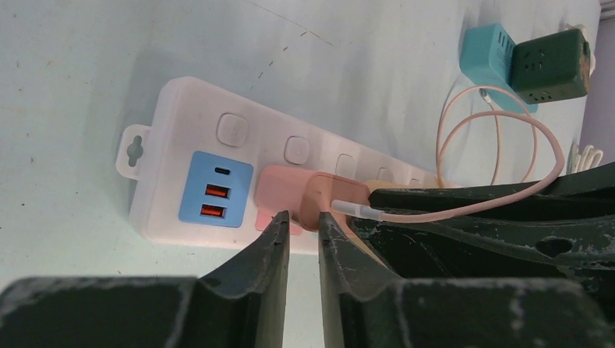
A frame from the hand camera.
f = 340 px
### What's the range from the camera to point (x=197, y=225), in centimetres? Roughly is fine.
Seen from the camera, point (x=197, y=225) lies at a depth of 16 centimetres.

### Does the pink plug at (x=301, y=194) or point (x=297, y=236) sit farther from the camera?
Of the pink plug at (x=301, y=194) and point (x=297, y=236), the one with the larger depth is point (x=297, y=236).

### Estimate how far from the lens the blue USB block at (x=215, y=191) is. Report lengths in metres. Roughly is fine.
The distance between the lens and the blue USB block at (x=215, y=191) is 0.17 metres.

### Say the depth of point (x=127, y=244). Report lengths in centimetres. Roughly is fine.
Point (x=127, y=244) lies at roughly 17 centimetres from the camera.

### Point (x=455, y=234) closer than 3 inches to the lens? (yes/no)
no

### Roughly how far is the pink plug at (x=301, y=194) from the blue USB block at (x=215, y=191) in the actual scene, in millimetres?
The real-world distance between the pink plug at (x=301, y=194) and the blue USB block at (x=215, y=191) is approximately 46 millimetres.

